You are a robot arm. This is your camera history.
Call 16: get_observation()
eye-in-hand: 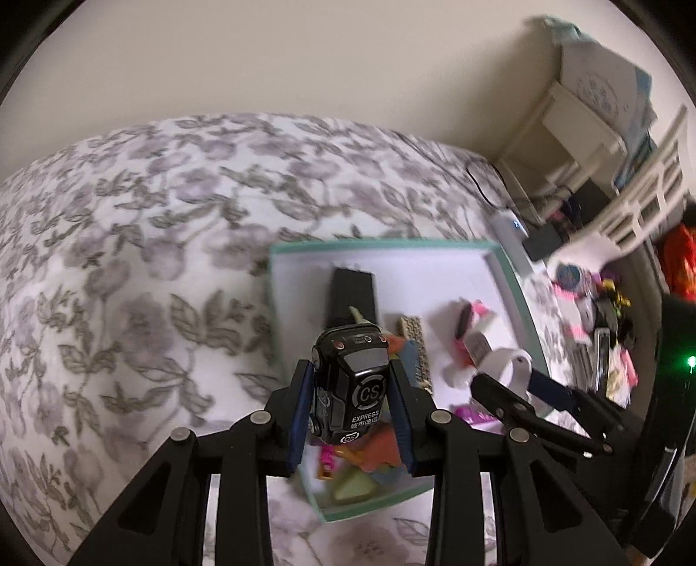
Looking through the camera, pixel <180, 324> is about 0.20 m away.
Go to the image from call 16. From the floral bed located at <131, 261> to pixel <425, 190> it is 0.39 m.
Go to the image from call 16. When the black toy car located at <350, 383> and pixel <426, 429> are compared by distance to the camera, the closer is pixel <426, 429>.
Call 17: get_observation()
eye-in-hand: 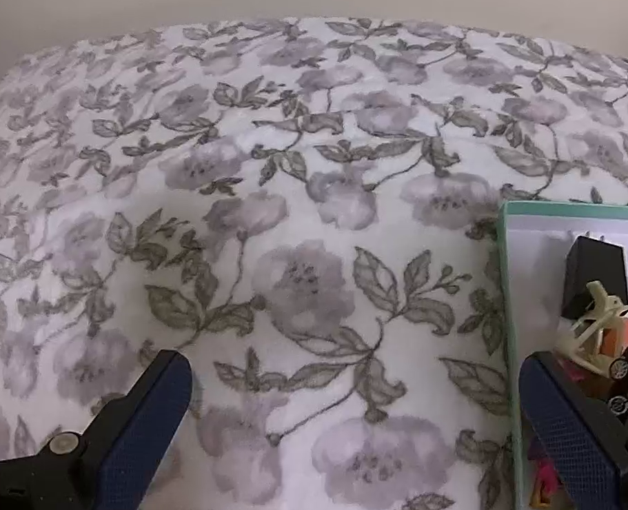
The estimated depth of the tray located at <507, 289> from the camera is 0.24 m.
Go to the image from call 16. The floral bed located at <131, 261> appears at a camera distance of 0.21 m.
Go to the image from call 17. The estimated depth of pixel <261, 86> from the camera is 0.42 m.
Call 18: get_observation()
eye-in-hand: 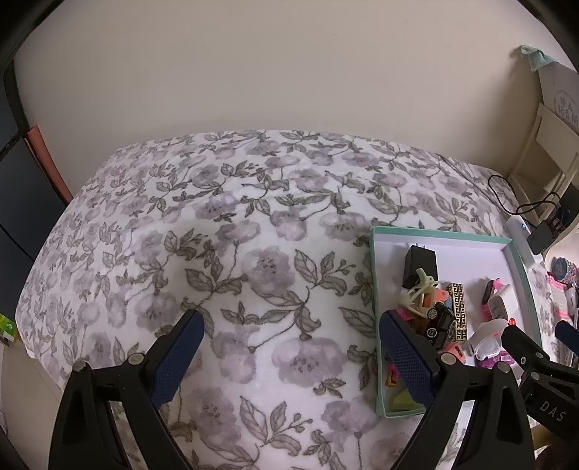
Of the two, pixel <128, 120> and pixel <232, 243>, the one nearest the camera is pixel <232, 243>.
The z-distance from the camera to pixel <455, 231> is 0.30 m.
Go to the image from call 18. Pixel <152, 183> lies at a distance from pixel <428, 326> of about 0.56 m.
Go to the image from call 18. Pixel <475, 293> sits 0.24 m from the camera.
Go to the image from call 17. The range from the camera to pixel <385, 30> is 0.45 m.
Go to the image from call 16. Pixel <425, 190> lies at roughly 0.36 m from the camera.
